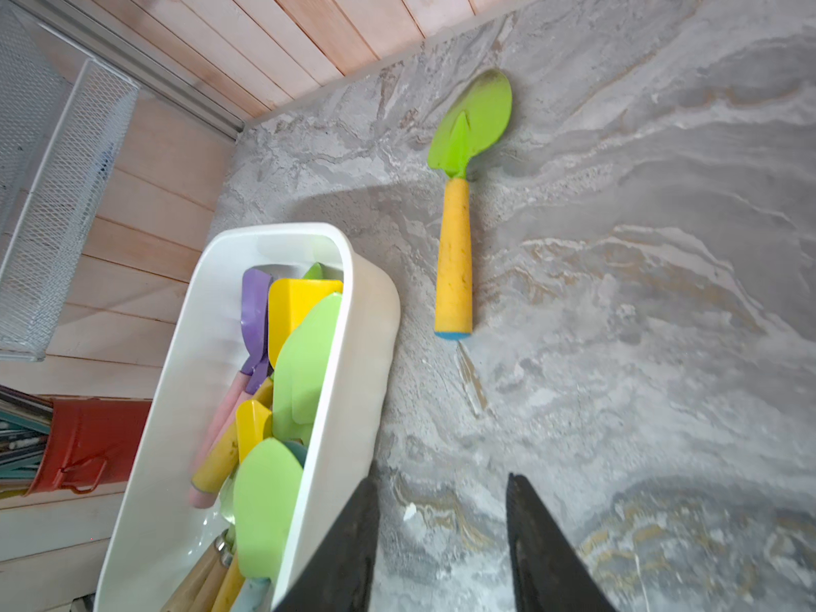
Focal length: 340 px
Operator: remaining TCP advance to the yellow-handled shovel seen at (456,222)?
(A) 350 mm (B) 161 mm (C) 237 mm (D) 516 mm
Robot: B
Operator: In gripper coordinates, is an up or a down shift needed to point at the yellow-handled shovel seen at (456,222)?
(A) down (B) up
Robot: B
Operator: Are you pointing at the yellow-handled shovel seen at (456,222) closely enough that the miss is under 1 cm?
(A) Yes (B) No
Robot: B
